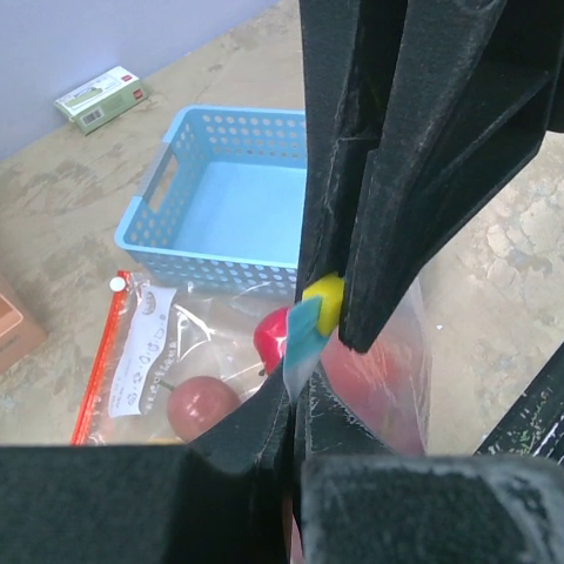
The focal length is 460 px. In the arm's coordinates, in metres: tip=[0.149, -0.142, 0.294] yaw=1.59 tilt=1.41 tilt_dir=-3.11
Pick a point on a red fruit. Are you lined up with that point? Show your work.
Red fruit: at (200, 400)
Where the gripper would land if lowered vertically: (339, 498)
Error right in the image ≈ -0.113 m
Error up in the image ≈ 0.069 m
Image right, in the arm's axes = (cos(yaw), sin(yaw)) = (cos(1.59), sin(1.59)) = (-0.019, 1.000)
Image up, in the arm's axes = (-sin(yaw), cos(yaw)) = (-1.000, -0.019)
Move = error right * image right + error up * image up = -0.113 * (-0.019, 1.000) + 0.069 * (-1.000, -0.019) = (-0.067, -0.114) m
Target = tip + move = (0.149, -0.142) + (-0.067, -0.114) = (0.082, -0.256) m
Distance to move = sqrt((-0.067)^2 + (-0.114)^2) = 0.132 m
Lined up (within 0.02 m)? 0.132 >= 0.02, so no
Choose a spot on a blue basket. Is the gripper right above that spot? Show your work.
Blue basket: at (221, 229)
Where the gripper would land if lowered vertically: (339, 498)
Error right in the image ≈ -0.133 m
Error up in the image ≈ 0.291 m
Image right, in the arm's axes = (cos(yaw), sin(yaw)) = (cos(1.59), sin(1.59)) = (-0.019, 1.000)
Image up, in the arm's axes = (-sin(yaw), cos(yaw)) = (-1.000, -0.019)
Move = error right * image right + error up * image up = -0.133 * (-0.019, 1.000) + 0.291 * (-1.000, -0.019) = (-0.288, -0.139) m
Target = tip + move = (0.149, -0.142) + (-0.288, -0.139) = (-0.139, -0.281) m
Distance to move = sqrt((-0.288)^2 + (-0.139)^2) = 0.320 m
Lined up (within 0.02 m)? 0.320 >= 0.02, so no
